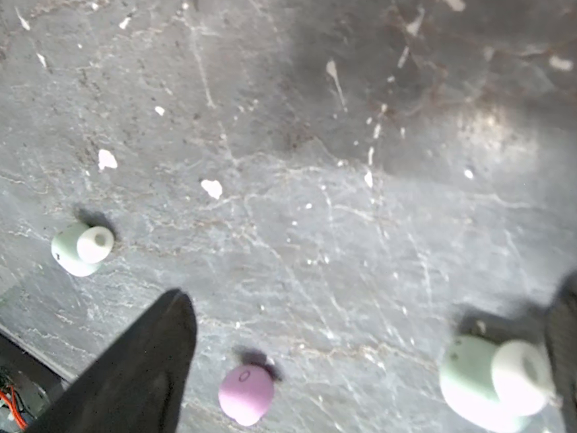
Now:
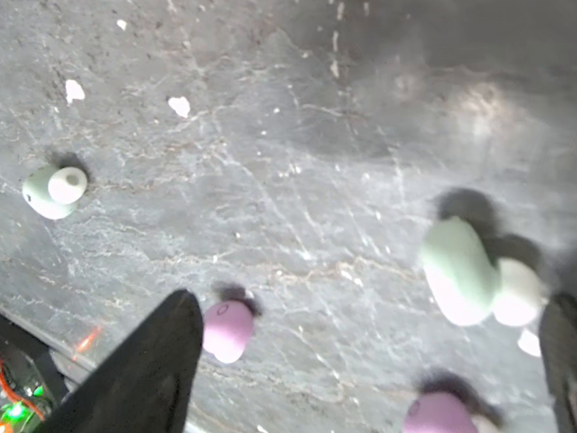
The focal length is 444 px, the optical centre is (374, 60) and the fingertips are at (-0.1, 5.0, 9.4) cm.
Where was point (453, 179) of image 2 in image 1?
[481, 290]
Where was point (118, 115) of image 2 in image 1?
[149, 187]
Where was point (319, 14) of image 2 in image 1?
[356, 131]
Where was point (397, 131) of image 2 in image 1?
[427, 240]
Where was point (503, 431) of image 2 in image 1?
out of view
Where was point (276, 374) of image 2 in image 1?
out of view
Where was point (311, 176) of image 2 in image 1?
[339, 267]
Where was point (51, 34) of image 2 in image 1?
[87, 108]
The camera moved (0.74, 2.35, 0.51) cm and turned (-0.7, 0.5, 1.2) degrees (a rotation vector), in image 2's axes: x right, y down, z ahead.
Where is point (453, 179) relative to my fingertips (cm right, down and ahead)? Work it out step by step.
In image 1: (481, 290)
Lens distortion: small, but non-square pixels can throw off triangulation
Depth by eye ≈ 10.0 cm
Right of the camera ≈ 1.8 cm
Down from the camera ≈ 2.5 cm
From the fingertips = (right, down, depth) - fingertips = (1.8, 2.5, 10.0) - (-0.1, 5.0, 9.4) = (1.9, -2.5, 0.6) cm
Would the fingertips close on that exact spot? no
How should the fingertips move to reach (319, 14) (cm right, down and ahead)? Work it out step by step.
In image 1: (356, 131)
Lens distortion: small
With the camera's turn undone = (356, 131) rotated by (0.7, -0.5, -1.2) degrees = (354, 126)
Shift in y = 126 - 14 = 112 px
Pixels from centre = 126 - 60 = 66 px
Depth = (focal length · move down - pixels from centre · move ahead) / shift = (444 · 2.35 - 66 · 0.51) / 112 = (1043.4 - 33.66) / 112 = 1009.74 / 112 = 9.0 cm
Right of the camera = (x - centre x) · depth / focal length = (319 - 374) · 9.0 / 444 = -1.1 cm
Down from the camera = (y - centre y) · depth / focal length = (14 - 60) · 9.0 / 444 = -0.9 cm
From the fingertips = (right, down, depth) - fingertips = (-1.1, -0.9, 9.0) - (-0.1, 5.0, 9.4) = (-1.0, -5.9, -0.4) cm
Would the fingertips close on that exact spot? no
